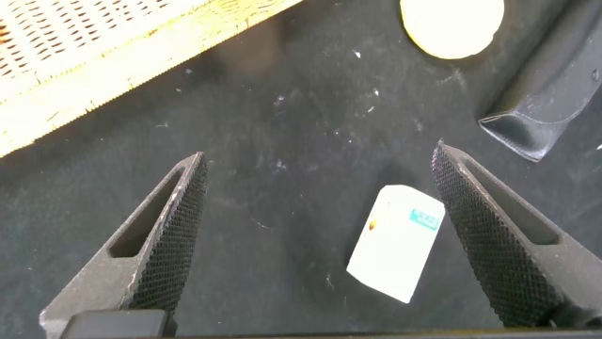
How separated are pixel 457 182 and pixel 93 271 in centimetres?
10.7

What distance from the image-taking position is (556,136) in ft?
0.90

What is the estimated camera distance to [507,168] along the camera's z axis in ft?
0.92

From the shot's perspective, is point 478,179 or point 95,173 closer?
point 478,179

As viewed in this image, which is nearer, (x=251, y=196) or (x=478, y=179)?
(x=478, y=179)

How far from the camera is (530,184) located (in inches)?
11.11

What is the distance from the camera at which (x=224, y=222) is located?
0.25 m

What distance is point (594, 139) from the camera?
29.5 cm

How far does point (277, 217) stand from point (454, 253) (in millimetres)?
161

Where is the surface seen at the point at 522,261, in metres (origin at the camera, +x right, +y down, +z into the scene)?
(0.056, 0.023, 0.074)

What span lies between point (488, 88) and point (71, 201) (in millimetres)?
372

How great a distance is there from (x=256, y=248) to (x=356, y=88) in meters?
0.16

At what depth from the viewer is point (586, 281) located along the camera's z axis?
6.6 centimetres

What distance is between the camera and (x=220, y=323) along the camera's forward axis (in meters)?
0.24

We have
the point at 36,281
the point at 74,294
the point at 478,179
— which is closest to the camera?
the point at 74,294

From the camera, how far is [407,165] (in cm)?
26.8

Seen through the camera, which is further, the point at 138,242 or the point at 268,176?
the point at 268,176

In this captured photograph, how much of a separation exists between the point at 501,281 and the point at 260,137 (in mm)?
200

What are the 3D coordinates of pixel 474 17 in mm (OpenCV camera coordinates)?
(143, -120, 239)

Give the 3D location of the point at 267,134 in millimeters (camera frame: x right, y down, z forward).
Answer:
(-23, -29, 255)

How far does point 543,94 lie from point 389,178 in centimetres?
14.5

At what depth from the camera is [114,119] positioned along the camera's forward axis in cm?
24.1

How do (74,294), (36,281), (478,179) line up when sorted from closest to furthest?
1. (74,294)
2. (478,179)
3. (36,281)
